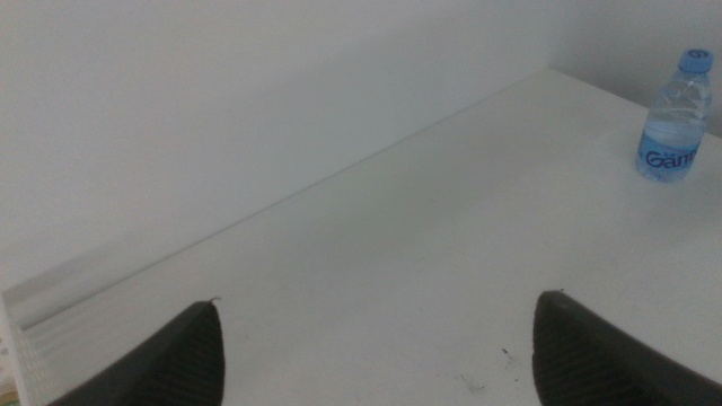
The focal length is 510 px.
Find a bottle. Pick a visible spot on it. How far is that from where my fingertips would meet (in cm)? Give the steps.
Where the fingertips would meet: pixel (378, 335), depth ≈ 11.9 cm
Bottle: pixel (675, 124), depth ≈ 57.4 cm
Ahead = object depth - fingertip depth = 57.4 - 11.9 = 45.5 cm
Right of the fingertips ≈ 34.6 cm
Down from the fingertips ≈ -11.8 cm
Straight-line distance = sqrt(ahead^2 + right^2 + down^2) = sqrt(45.5^2 + 34.6^2 + (-11.8)^2) = 58.4 cm
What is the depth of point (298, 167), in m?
0.707
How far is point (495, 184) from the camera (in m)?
0.684
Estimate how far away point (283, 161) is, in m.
0.689
